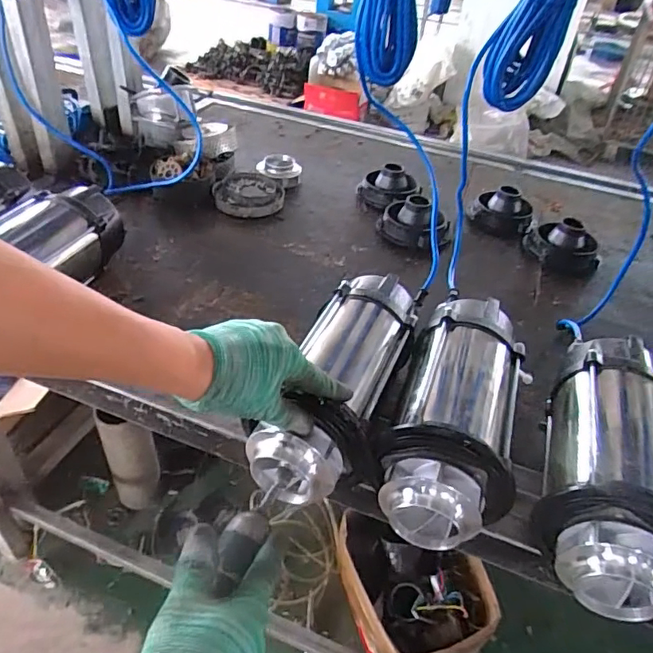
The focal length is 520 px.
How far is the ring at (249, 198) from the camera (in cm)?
105.5
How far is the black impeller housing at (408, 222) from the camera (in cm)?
98.7
